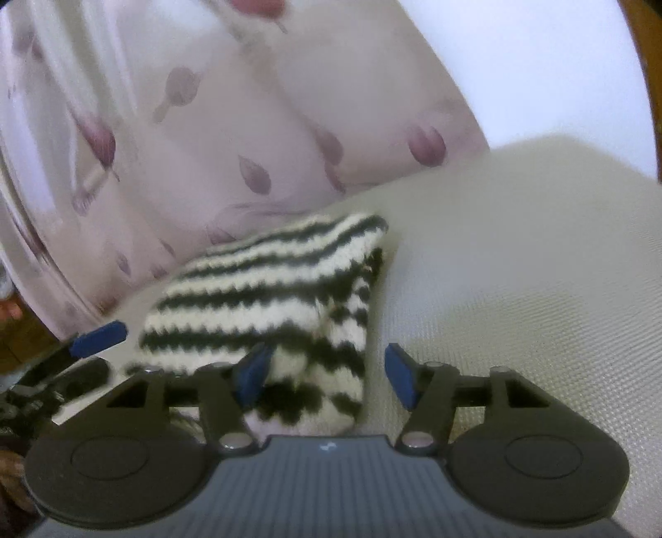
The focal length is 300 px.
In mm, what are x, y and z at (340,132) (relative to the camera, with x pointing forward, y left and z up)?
(418, -19, 212)

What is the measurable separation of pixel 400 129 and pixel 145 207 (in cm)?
51.4

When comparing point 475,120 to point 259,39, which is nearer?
point 259,39

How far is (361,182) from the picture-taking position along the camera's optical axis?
0.48 metres

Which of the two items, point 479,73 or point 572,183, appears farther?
point 479,73

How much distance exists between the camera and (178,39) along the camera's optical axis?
1.215ft

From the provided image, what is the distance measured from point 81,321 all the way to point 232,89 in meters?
1.06

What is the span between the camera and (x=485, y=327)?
6.65 inches

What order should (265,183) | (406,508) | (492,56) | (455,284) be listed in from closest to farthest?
(406,508), (455,284), (492,56), (265,183)

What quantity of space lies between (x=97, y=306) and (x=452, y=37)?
1.11 metres

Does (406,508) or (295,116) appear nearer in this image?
(406,508)

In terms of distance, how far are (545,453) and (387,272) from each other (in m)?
0.23

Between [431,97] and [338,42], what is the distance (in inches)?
6.22

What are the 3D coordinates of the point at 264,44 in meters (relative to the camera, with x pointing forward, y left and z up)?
(0.331, 0.088, 0.321)

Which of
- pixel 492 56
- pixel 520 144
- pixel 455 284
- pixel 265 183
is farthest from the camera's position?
pixel 265 183

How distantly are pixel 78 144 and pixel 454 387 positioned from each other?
84.4 cm

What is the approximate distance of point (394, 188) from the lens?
1.455ft

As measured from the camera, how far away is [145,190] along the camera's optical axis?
522 millimetres

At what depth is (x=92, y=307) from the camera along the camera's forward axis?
0.76 m

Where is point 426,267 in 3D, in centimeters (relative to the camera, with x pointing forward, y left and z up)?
(25.1, -8.4, 0.8)

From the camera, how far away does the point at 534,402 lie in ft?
0.21

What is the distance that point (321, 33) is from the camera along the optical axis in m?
0.34

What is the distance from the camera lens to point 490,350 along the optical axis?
0.15 m
